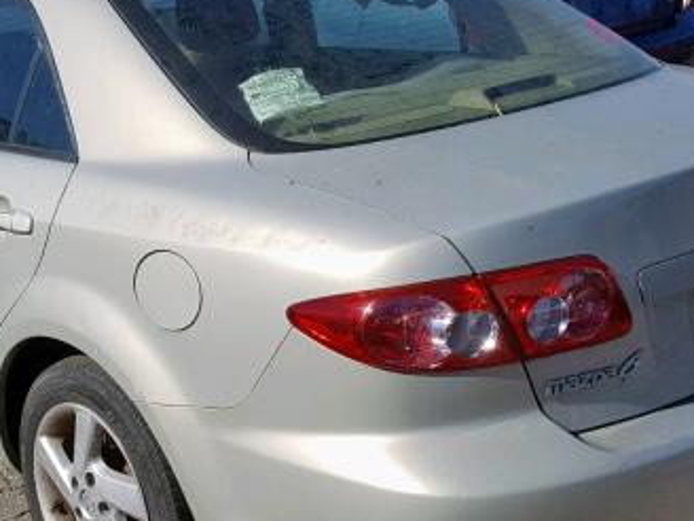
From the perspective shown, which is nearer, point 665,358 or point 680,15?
point 665,358

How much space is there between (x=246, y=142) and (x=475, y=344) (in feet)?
2.37

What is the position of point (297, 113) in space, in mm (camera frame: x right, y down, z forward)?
(-111, -329, 3221)

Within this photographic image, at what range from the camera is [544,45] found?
3.76m

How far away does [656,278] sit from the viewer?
285 centimetres

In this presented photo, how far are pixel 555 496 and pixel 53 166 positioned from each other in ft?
4.62

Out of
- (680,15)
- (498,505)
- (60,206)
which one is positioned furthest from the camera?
(680,15)

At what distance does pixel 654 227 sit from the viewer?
287 cm

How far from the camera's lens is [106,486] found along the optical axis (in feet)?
10.6

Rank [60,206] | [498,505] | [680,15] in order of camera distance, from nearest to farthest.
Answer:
1. [498,505]
2. [60,206]
3. [680,15]

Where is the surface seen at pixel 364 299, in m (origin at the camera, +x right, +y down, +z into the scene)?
(0.03, 0.07, 2.66)

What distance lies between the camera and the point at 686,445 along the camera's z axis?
2.79 metres

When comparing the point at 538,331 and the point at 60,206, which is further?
the point at 60,206

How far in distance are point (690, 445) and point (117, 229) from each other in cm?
125

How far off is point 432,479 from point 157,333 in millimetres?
681

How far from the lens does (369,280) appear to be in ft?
8.71

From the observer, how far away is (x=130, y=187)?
10.2 ft

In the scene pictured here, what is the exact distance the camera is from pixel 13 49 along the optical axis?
360cm

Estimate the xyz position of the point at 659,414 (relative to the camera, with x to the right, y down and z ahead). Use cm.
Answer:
(61, 30, 285)

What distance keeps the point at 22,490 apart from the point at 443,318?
6.40 ft

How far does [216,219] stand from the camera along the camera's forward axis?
9.46 ft

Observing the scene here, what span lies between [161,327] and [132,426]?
10.3 inches

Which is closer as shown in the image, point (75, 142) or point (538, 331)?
point (538, 331)
